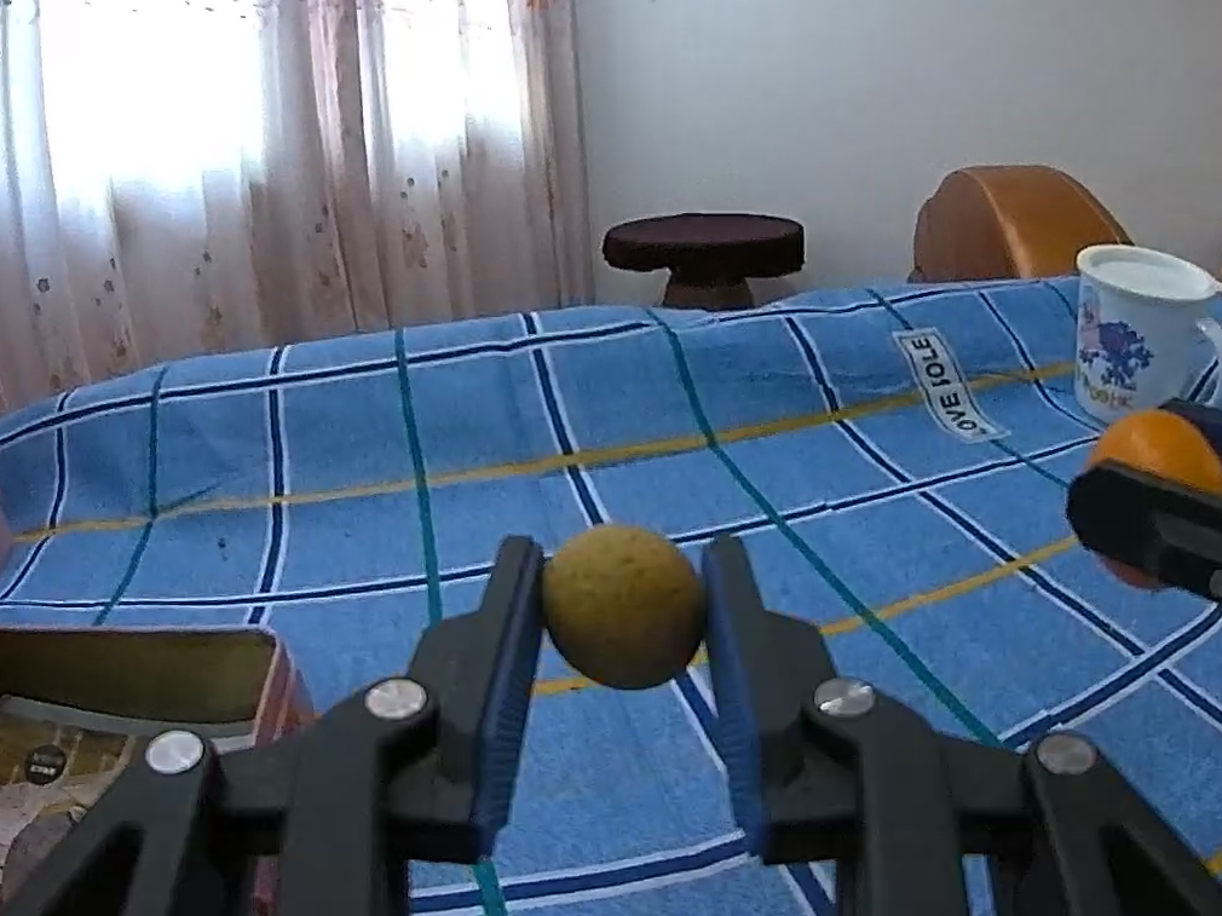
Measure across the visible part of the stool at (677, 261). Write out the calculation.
True span ~ 57.1 cm
Edges: (606, 261), (803, 261)
Span in pixels = 803 - 606 = 197 px
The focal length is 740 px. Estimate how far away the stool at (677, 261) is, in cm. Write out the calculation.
Depth = focal length * true span / span in pixels = 740 * 57.1 / 197 = 214.5 cm
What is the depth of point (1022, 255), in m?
1.200
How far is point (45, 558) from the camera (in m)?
0.297
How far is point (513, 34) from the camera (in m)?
2.041
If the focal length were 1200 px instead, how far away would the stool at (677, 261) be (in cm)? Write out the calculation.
Depth = focal length * true span / span in pixels = 1200 * 57.1 / 197 = 347.8 cm
